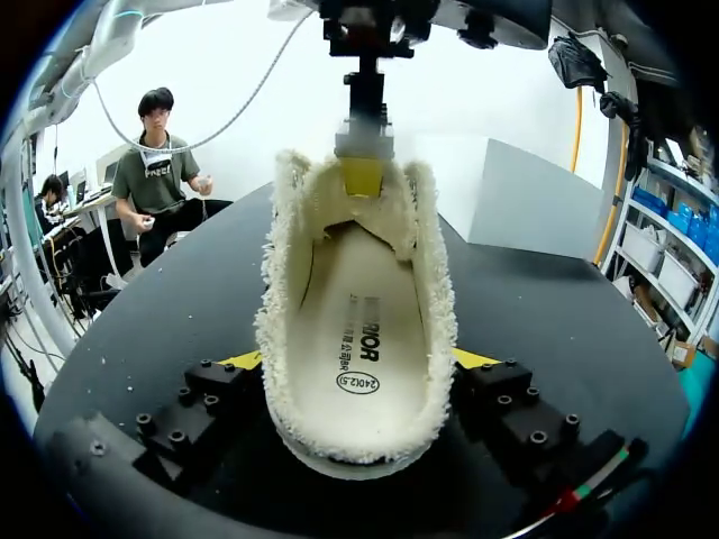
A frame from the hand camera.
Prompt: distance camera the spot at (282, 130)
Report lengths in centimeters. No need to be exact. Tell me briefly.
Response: The spot at (282, 130) has a depth from the camera of 126cm.

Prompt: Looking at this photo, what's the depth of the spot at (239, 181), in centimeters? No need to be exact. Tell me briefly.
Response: The depth of the spot at (239, 181) is 143cm.

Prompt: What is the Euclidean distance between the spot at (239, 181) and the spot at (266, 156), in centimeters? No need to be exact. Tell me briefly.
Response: The straight-line distance between the spot at (239, 181) and the spot at (266, 156) is 27cm.

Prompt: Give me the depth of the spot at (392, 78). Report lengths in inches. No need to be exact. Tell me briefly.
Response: The estimated depth of the spot at (392, 78) from the camera is 37in.

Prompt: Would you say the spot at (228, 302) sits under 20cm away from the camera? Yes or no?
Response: Yes

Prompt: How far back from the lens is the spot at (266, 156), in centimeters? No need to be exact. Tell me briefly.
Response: Looking through the camera, the spot at (266, 156) is about 135cm away.

